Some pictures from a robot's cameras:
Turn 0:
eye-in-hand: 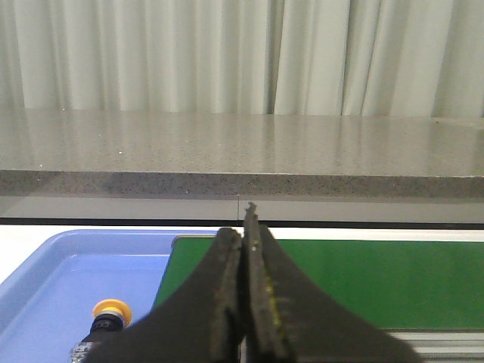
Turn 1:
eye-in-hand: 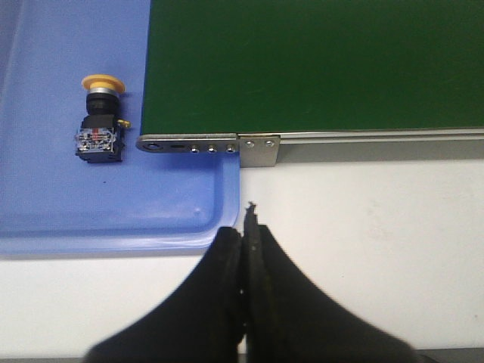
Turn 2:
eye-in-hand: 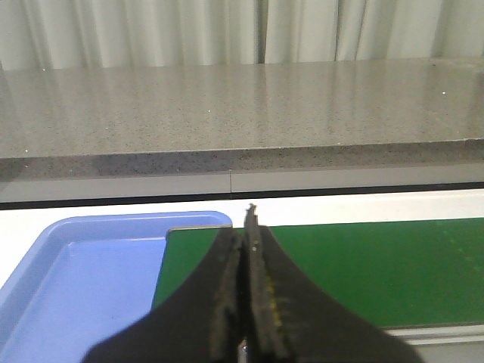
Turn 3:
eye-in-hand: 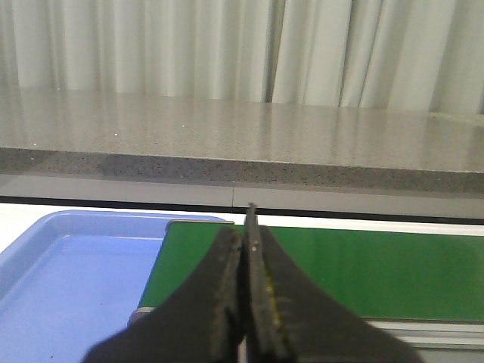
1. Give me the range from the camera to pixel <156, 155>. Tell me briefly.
Estimated at 0.59 m.
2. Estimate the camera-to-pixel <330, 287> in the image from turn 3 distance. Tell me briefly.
The depth is 0.34 m.
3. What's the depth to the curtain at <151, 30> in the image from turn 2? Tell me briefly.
Around 1.10 m.
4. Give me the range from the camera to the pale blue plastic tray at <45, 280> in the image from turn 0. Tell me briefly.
I'd say 0.46 m.
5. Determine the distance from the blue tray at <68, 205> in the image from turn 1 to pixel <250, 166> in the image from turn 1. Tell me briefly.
Close to 0.17 m.
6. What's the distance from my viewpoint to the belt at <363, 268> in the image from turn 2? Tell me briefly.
Roughly 0.38 m.
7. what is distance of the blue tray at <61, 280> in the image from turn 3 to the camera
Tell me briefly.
Its depth is about 0.43 m.
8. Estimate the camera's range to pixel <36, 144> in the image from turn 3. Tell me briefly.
It's roughly 0.61 m from the lens.
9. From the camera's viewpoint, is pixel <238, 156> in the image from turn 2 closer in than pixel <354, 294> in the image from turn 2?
No
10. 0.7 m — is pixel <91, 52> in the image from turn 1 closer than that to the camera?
Yes
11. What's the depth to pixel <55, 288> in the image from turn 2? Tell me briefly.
Maybe 0.46 m.
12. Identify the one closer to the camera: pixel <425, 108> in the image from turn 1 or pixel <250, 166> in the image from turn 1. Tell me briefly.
Pixel <425, 108> in the image from turn 1 sits closer.
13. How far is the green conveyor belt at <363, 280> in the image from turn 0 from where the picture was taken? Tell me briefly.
The green conveyor belt at <363, 280> in the image from turn 0 sits about 0.37 m away.
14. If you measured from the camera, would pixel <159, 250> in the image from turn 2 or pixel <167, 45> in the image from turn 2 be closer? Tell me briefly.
That would be pixel <159, 250> in the image from turn 2.
